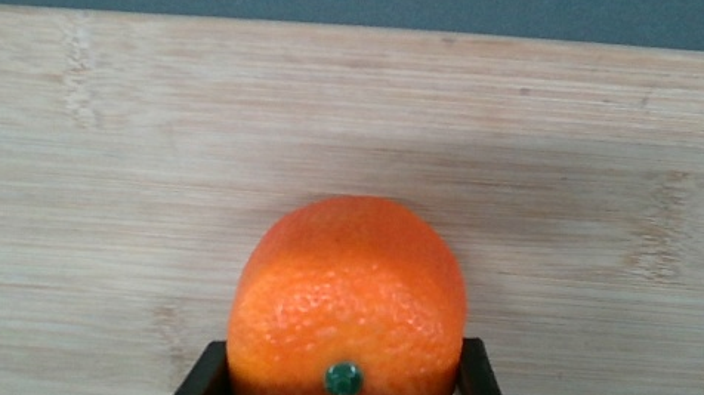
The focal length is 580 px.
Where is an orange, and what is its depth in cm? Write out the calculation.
Position in the image: (351, 308)
Edge pixels: (232, 307), (461, 350)
Apparent span = √((461 - 232)² + (350 - 307)²) = 233 px
True span ≈ 5.8 cm
Depth = focal length × true span / apparent span = 580 × 5.8 / 233 = 14.4 cm
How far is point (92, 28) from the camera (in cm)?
17.0
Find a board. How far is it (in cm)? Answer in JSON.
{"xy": [639, 204], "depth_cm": 17.6}
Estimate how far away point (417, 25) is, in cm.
17.6
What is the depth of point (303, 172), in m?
0.178
